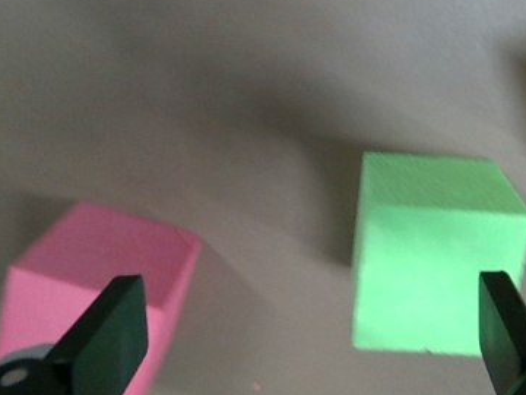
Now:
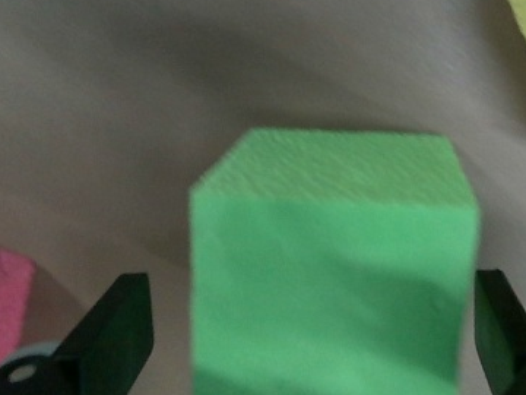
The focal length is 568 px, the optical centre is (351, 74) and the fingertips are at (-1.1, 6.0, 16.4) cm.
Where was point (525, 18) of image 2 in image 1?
out of view
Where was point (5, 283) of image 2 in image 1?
[190, 254]
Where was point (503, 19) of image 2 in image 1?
out of view
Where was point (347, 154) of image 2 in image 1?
[438, 175]
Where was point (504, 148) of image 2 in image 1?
out of view
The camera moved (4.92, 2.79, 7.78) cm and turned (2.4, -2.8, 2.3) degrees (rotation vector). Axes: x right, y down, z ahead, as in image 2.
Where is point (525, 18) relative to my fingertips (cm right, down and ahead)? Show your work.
In image 1: out of view, so can't triangulate
Depth by eye ≈ 15.4 cm
Right of the camera = (x − centre x) × depth / focal length = (525 − 351) × 15.4 / 568 = 4.7 cm
Down from the camera = (y − centre y) × depth / focal length = (18 − 74) × 15.4 / 568 = -1.5 cm
From the fingertips = (right, down, depth) − fingertips = (4.7, -1.5, 15.4) − (-1.1, 6.0, 16.4) = (5.8, -7.5, -1.0) cm
Between the fingers? no
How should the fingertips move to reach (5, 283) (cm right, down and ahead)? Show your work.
In image 1: (190, 254)
Lens distortion: small
Without the rotation = (190, 254) rotated by (-2.4, 2.8, -2.3) degrees = (225, 284)
Shift in x = 225 − 5 = 220 px
Pixels from centre = 225 − 351 = -126 px
Depth = (focal length × move right − pixels from centre × move ahead) / shift = (568 × 4.92 − (-126) × 7.78) / 220 = (2794.56 − (-980.28)) / 220 = 3774.84 / 220 = 17.2 cm
Right of the camera ≈ -10.7 cm
Down from the camera ≈ 6.4 cm
From the fingertips = (right, down, depth) − fingertips = (-10.7, 6.4, 17.2) − (-1.1, 6.0, 16.4) = (-9.6, 0.4, 0.8) cm
Between the fingers? no
